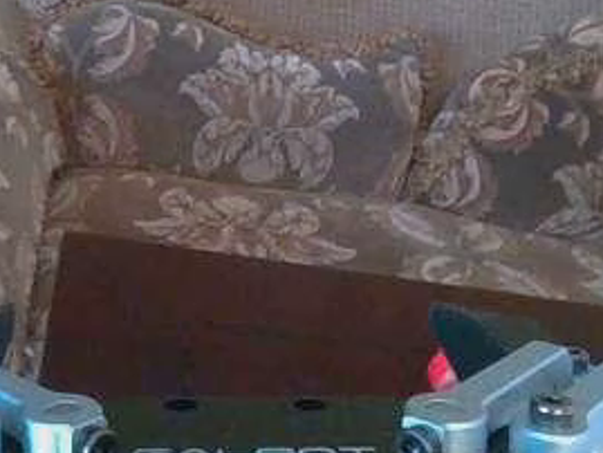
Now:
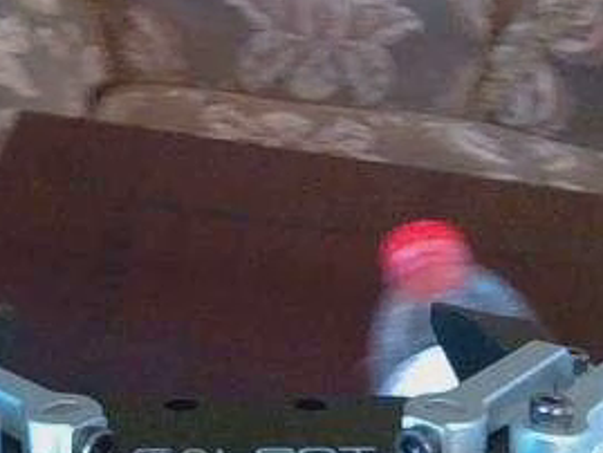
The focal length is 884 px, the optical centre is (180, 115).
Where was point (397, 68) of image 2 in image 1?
[337, 153]
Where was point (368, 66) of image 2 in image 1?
[311, 151]
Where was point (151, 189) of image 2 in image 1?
[202, 307]
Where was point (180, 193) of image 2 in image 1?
[228, 311]
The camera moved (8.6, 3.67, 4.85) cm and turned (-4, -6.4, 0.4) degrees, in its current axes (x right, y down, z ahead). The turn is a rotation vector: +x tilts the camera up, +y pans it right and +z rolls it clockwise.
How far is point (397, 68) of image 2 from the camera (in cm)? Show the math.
Match in image 1: (337, 153)
Lens distortion: small
Without the rotation = (337, 153) rotated by (4, 6.4, -0.4) degrees = (441, 90)
Disparity in x = 441 - 397 = 44 px
Pixels from centre = 441 - 180 = 261 px
Depth = (focal length × move right - pixels from centre × move ahead) / disparity = (884 × 8.6 - 261 × 4.85) / 44 = (7602.4 - 1265.85) / 44 = 6336.55 / 44 = 144.0 cm
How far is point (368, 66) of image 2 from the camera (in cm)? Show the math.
Match in image 1: (311, 151)
Lens distortion: small
Without the rotation = (311, 151) rotated by (4, 6.4, -0.4) degrees = (414, 88)
Disparity in x = 414 - 368 = 46 px
Pixels from centre = 414 - 180 = 234 px
Depth = (focal length × move right - pixels from centre × move ahead) / disparity = (884 × 8.6 - 234 × 4.85) / 46 = (7602.4 - 1134.9) / 46 = 6467.5 / 46 = 140.6 cm
